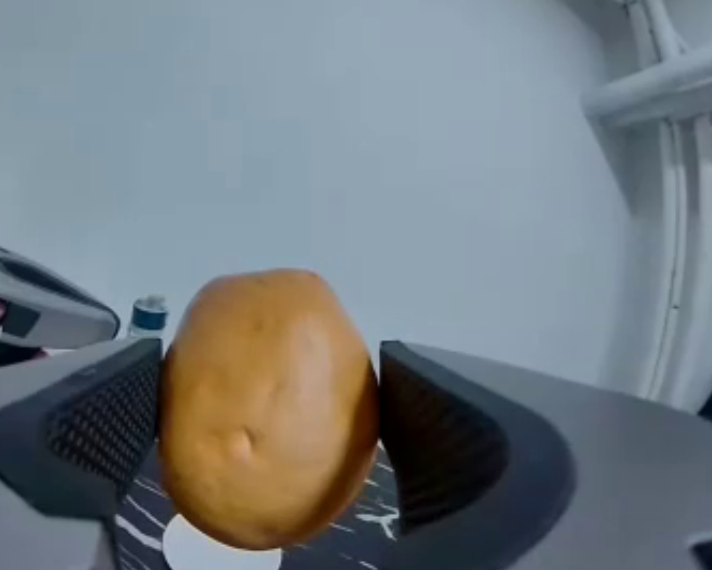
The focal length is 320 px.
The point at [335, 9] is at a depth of 87.3 cm.
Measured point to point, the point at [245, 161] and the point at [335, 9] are 66.3 cm apart.
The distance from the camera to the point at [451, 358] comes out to 8.8 cm.
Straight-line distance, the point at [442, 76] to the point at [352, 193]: 60.6 cm.
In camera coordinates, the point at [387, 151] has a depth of 103.7 cm.
